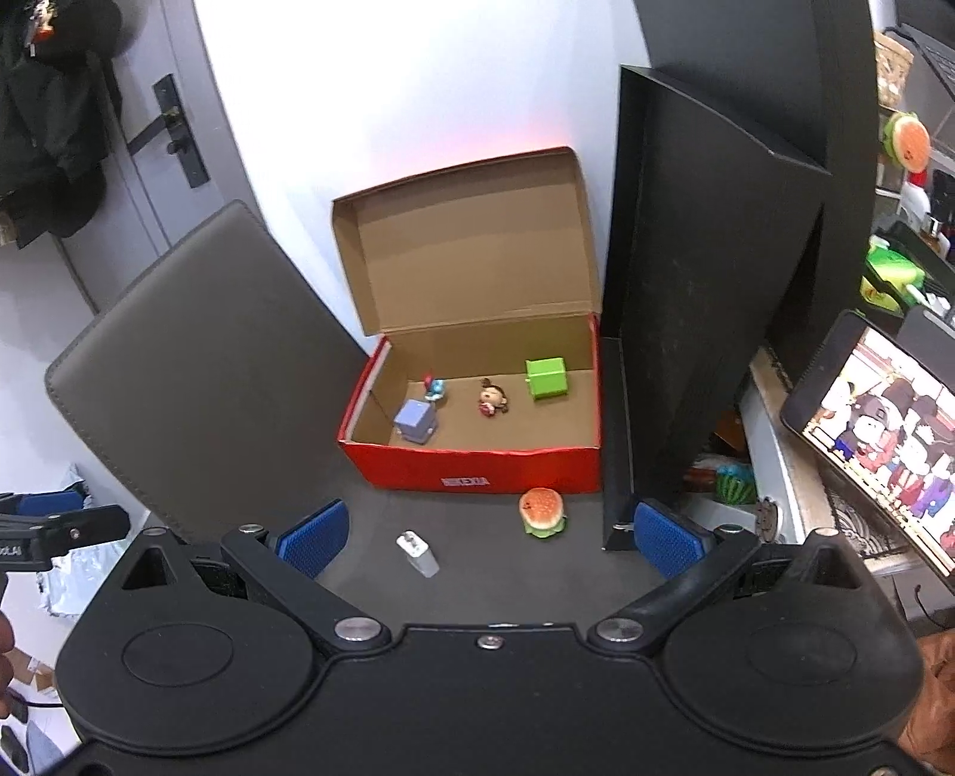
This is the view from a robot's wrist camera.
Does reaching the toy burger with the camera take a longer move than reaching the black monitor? yes
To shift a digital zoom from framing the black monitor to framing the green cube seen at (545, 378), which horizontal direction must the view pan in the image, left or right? left
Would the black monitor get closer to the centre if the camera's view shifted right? yes
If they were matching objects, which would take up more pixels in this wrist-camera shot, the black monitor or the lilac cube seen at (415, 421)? the black monitor
